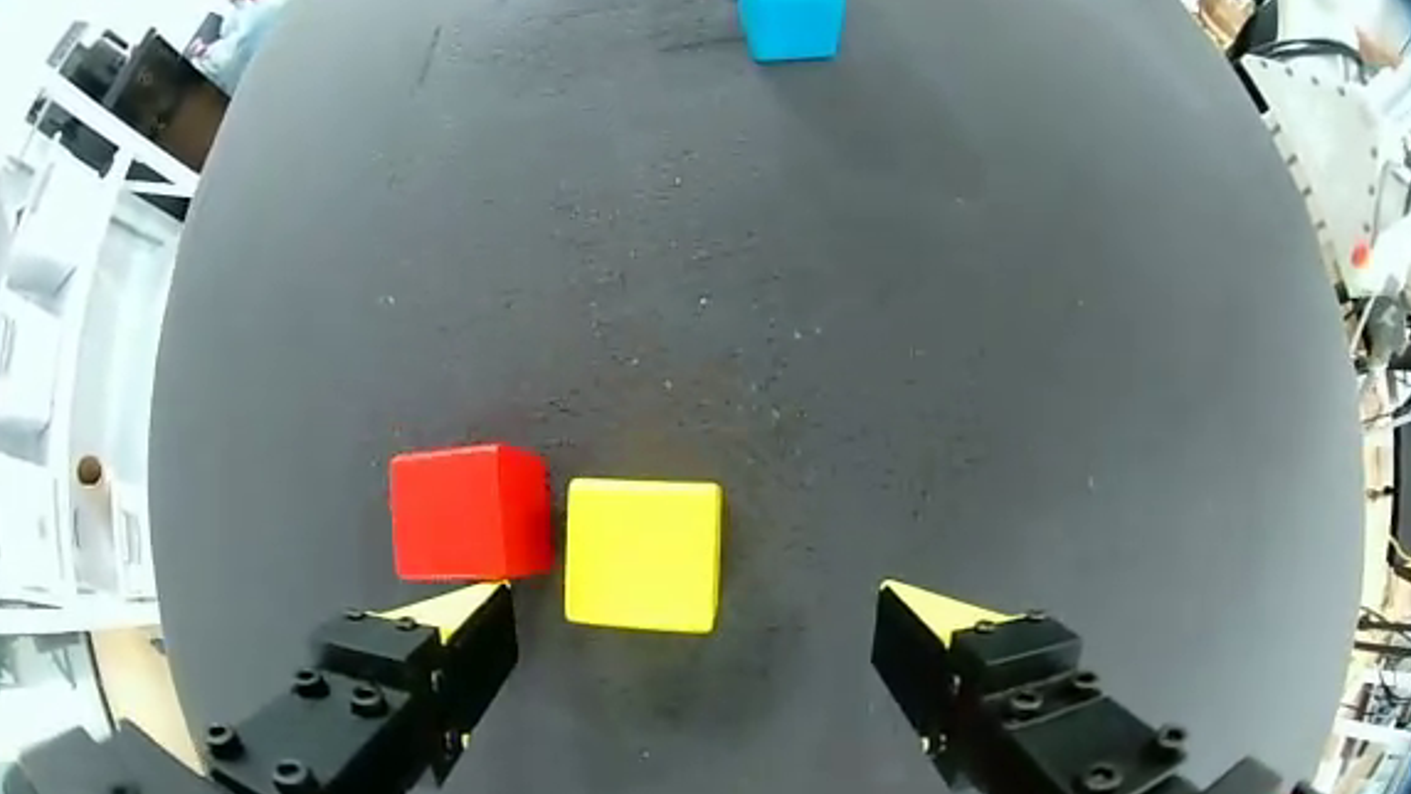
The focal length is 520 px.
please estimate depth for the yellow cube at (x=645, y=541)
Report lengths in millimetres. 101
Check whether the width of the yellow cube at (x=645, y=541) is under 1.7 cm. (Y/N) N
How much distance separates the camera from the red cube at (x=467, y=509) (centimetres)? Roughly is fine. 11
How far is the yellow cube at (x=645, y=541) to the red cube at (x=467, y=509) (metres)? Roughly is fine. 0.04
